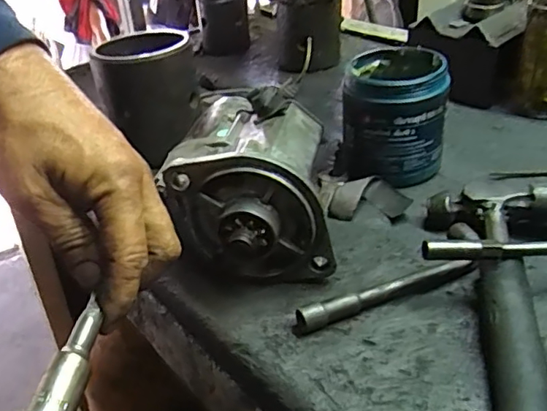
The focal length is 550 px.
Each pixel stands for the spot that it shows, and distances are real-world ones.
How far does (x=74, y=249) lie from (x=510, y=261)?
0.277 meters

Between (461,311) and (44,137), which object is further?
(461,311)

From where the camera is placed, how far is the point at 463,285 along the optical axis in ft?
1.319

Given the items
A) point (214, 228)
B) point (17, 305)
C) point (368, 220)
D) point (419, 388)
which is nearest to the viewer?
point (419, 388)

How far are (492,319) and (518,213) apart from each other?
0.443 ft

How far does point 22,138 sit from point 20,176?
19mm

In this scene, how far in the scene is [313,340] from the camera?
36.3 cm

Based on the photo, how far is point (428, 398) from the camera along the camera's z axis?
1.034ft

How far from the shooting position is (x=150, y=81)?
570 millimetres

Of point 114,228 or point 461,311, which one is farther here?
point 461,311

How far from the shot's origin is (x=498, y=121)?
0.621 m

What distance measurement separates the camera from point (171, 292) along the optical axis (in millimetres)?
426

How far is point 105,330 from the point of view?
11.32 inches

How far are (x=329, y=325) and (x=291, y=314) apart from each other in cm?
3.0

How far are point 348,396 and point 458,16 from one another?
512 mm

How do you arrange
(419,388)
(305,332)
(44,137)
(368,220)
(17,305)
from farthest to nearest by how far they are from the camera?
1. (17,305)
2. (368,220)
3. (305,332)
4. (419,388)
5. (44,137)

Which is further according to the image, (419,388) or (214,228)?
(214,228)

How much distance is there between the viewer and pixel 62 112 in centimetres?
28.0

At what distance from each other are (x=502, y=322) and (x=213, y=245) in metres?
0.207

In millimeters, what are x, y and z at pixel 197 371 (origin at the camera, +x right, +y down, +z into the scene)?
(-59, 129, 412)

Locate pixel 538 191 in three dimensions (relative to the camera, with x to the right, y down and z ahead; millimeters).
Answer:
(202, -9, 439)

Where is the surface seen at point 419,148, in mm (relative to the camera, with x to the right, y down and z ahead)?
(129, -50, 506)

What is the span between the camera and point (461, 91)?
707 mm
